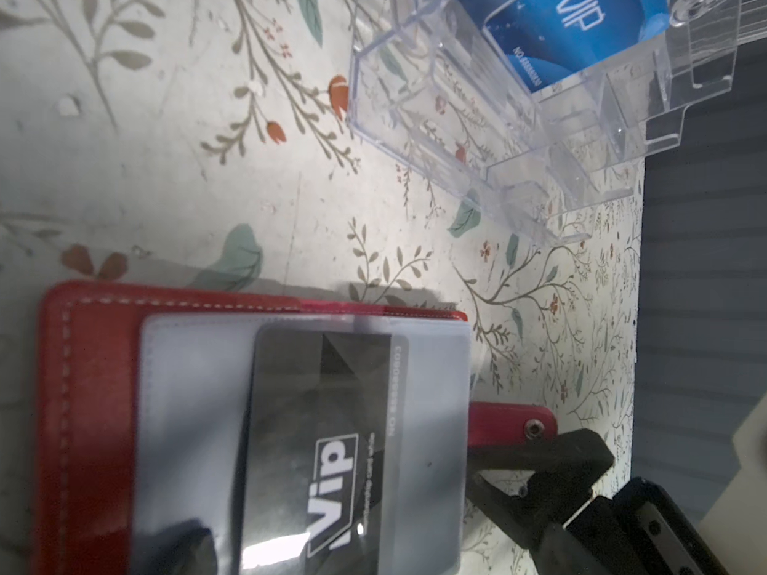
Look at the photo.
gripper advance to level with the black VIP card at (x=319, y=376) = 1.1 inches
the black VIP card at (x=319, y=376) horizontal offset from tool tip = left 0.6 inches
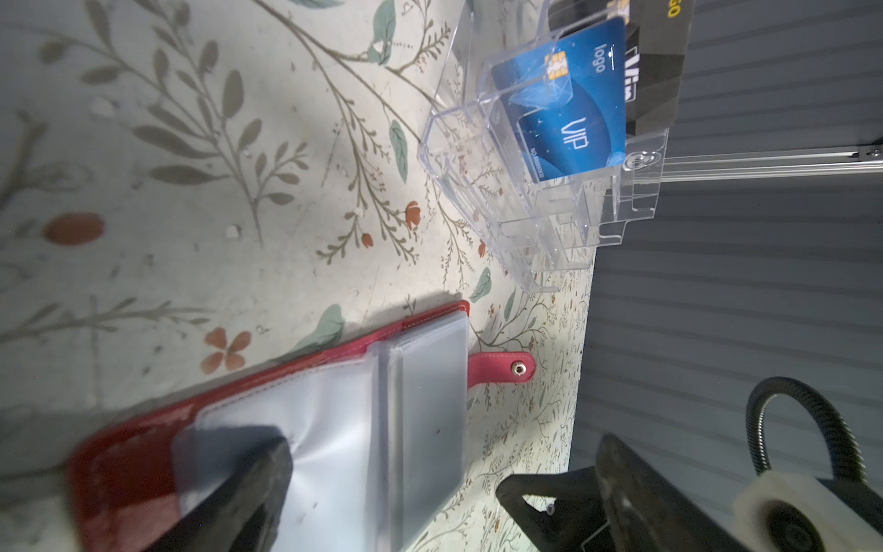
gripper advance to level with the blue VIP card at (x=565, y=112) = 4.3 inches
the blue VIP card at (x=565, y=112) horizontal offset from tool tip = right 2.4 inches
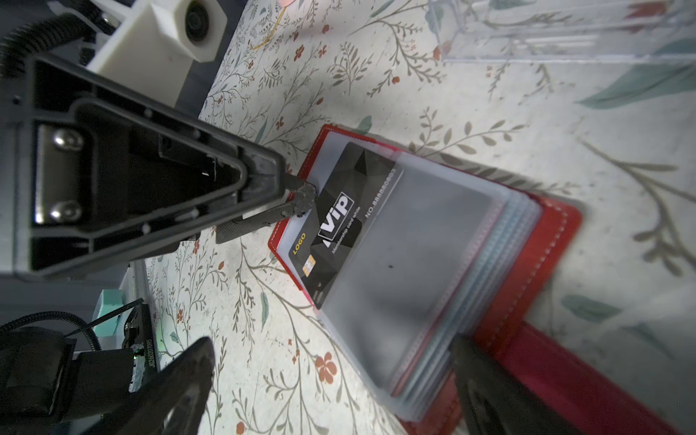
gripper advance to level with the black card at (x=363, y=177) = 2.5 inches
the black card at (x=363, y=177) horizontal offset from tool tip = right 0.5 inches
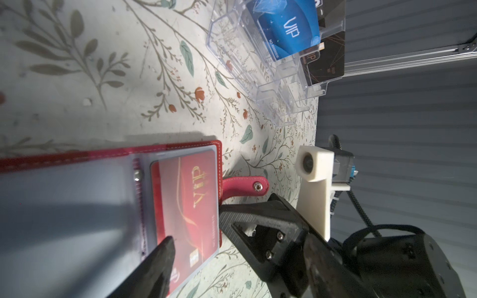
gripper advance to level with the red VIP card at (x=184, y=176) = 1.3 inches
the red VIP card at (x=184, y=176) horizontal offset from tool tip = left 1.5 inches
